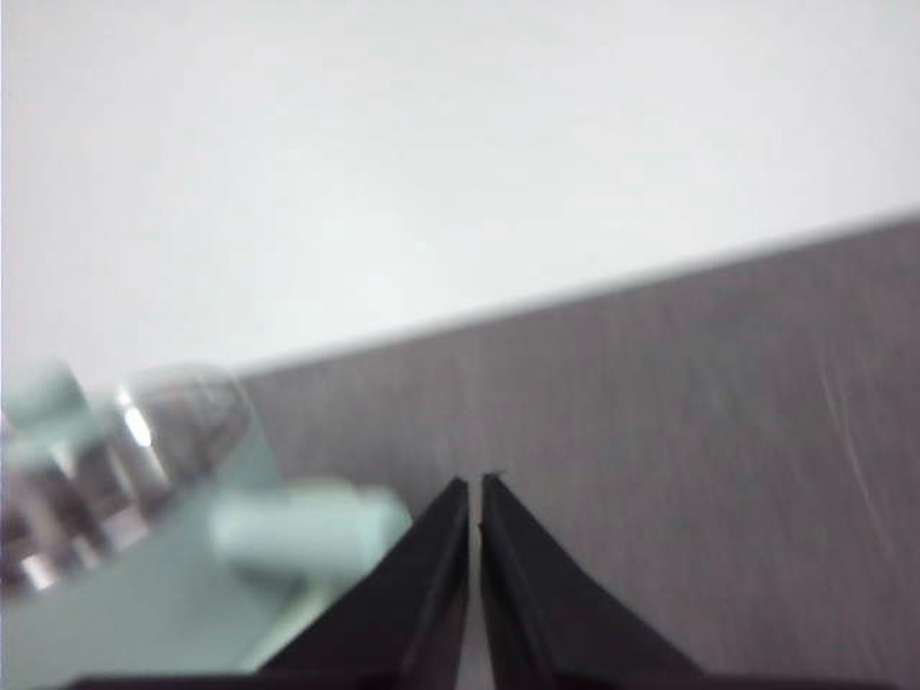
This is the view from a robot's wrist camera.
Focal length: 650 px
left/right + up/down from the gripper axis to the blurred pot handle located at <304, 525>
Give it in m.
left by 0.067, down by 0.088
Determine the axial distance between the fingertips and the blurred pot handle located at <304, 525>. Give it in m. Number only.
0.108
